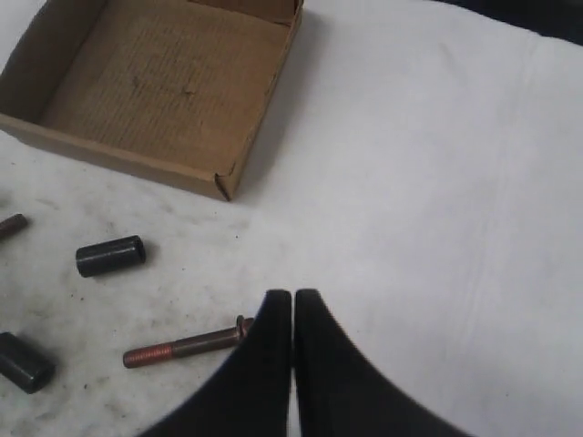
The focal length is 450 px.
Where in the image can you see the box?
[118, 154]

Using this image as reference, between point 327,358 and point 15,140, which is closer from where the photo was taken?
point 327,358

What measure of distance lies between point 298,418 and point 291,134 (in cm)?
16.9

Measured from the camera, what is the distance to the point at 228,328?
0.804ft

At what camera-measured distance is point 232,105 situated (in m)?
0.305

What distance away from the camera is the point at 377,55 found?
31.7 centimetres

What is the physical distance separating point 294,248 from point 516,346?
13.2 centimetres

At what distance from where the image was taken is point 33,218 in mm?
281

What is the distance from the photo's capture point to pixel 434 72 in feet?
1.015

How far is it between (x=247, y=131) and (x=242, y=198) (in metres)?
0.047

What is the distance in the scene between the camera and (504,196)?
0.901ft

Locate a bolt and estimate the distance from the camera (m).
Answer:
[187,343], 0.241 m

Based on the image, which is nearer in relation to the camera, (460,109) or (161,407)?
(161,407)

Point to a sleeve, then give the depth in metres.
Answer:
[109, 255], 0.255 metres

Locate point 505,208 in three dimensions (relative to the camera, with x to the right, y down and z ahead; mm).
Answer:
(129, 7, 272)

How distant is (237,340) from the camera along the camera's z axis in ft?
0.785

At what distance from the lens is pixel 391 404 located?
68mm

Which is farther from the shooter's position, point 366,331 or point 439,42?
point 439,42

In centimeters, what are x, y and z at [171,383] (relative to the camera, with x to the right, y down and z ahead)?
(-6.5, 10.1, 24.3)

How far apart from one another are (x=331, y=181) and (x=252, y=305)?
0.090 metres
